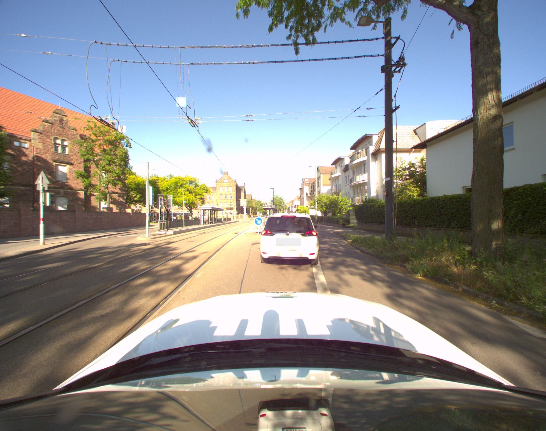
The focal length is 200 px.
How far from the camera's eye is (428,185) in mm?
16801

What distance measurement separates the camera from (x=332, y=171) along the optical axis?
3731cm

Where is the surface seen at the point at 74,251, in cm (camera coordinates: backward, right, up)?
(-966, -955, -173)

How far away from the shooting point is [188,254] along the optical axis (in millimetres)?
8333

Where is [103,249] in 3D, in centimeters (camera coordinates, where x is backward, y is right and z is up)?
(-1024, -870, -172)

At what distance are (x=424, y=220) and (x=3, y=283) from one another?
15738 mm

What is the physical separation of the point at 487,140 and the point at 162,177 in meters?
68.6

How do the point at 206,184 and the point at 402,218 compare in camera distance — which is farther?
the point at 206,184

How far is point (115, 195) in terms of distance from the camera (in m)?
37.2

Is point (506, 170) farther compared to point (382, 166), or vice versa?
point (382, 166)

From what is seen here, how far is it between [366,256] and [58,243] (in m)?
17.2

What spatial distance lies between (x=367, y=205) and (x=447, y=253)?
12330 mm

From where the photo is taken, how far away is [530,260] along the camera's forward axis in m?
4.07

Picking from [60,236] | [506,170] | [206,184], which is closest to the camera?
[506,170]

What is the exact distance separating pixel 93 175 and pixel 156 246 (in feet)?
99.1

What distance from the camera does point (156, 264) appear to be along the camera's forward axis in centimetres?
671

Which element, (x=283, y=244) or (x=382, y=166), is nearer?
(x=283, y=244)

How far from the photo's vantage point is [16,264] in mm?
7226

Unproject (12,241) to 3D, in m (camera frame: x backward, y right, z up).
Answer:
(-13.00, -16.79, -1.70)

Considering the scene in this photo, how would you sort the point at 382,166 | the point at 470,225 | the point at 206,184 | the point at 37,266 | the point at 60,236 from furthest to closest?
the point at 206,184
the point at 382,166
the point at 60,236
the point at 37,266
the point at 470,225

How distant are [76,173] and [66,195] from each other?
5.07 meters

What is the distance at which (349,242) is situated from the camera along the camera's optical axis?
11.0 m

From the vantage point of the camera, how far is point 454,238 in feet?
18.9
